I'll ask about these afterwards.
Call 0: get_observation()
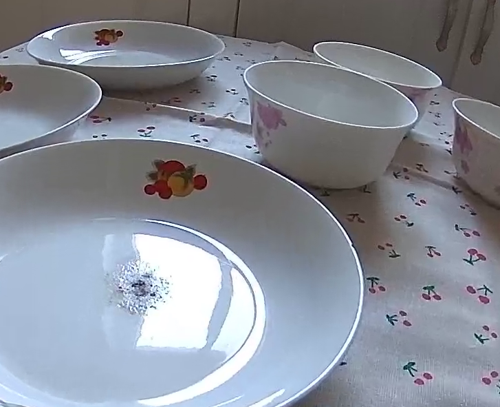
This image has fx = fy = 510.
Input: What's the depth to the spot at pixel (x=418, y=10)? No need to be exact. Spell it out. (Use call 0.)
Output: Seventy-eight centimetres.
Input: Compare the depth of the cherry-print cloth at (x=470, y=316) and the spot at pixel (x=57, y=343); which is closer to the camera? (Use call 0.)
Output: The spot at pixel (x=57, y=343).
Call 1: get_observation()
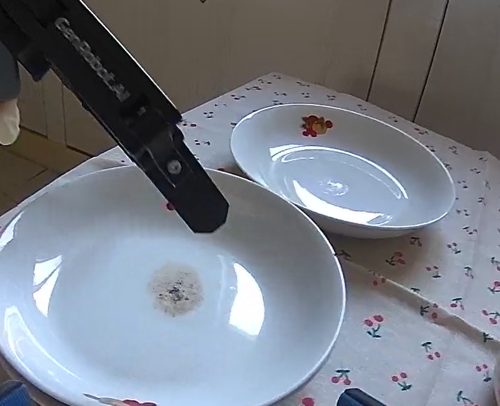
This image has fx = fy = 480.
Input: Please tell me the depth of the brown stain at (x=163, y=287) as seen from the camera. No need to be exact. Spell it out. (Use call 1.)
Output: Twenty-five centimetres.
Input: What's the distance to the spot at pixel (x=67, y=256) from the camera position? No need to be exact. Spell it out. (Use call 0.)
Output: Twenty-two centimetres.
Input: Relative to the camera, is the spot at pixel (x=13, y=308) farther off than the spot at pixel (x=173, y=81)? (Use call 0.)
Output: No.
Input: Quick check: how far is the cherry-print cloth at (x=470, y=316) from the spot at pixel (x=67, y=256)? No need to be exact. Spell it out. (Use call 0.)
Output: Nineteen centimetres.
